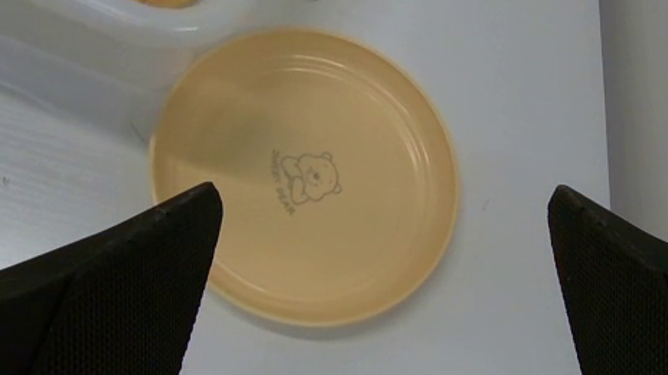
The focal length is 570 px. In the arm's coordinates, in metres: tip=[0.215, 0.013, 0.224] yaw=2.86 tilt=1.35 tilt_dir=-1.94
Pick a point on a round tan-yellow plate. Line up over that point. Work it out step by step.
Round tan-yellow plate: pixel (323, 149)
Spot straight below the gripper: (261, 308)
Gap right in the picture: about 0.030 m
Gap up in the picture: about 0.108 m
Picture right, in the arm's axes = (cos(yaw), sin(yaw)) = (cos(2.86), sin(2.86)) = (-0.961, 0.278)
Picture up, in the arm's axes = (-sin(yaw), cos(yaw)) = (-0.278, -0.961)
Move = gap right * picture right + gap up * picture up = 0.030 * (-0.961, 0.278) + 0.108 * (-0.278, -0.961) = (-0.059, -0.095) m
New position = tip + move = (0.215, 0.013) + (-0.059, -0.095) = (0.156, -0.082) m
Distance to move = sqrt((-0.059)^2 + (-0.095)^2) = 0.112 m
Already lined up (within 0.02 m)? 0.112 >= 0.02, so no
